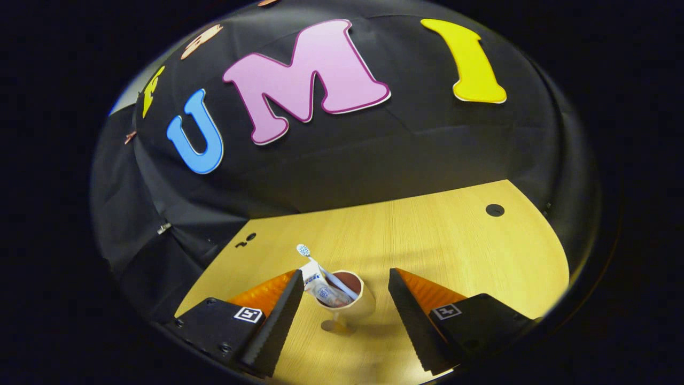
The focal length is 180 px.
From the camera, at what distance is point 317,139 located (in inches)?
15.08

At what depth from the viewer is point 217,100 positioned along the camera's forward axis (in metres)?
0.301

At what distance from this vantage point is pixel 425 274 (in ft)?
0.849

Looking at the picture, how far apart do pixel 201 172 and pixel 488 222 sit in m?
0.897

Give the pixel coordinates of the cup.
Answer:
(347, 302)

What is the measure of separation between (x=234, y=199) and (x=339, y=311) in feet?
2.026

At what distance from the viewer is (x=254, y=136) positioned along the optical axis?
0.383m

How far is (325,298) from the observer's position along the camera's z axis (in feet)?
0.605

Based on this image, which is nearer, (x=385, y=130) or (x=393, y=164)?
(x=385, y=130)

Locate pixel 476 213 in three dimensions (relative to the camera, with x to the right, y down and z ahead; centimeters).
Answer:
(32.8, 4.5, 32.3)

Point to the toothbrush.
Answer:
(315, 262)

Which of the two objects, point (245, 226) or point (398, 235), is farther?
point (245, 226)

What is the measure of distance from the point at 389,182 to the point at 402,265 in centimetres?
25.2

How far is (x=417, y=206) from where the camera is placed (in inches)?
17.51

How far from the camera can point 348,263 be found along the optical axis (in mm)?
357

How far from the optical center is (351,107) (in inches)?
12.58

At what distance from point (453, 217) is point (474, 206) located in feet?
0.249

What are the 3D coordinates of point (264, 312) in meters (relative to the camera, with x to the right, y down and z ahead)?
(-0.044, 0.074, 0.069)

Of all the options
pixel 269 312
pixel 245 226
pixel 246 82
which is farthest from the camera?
pixel 245 226
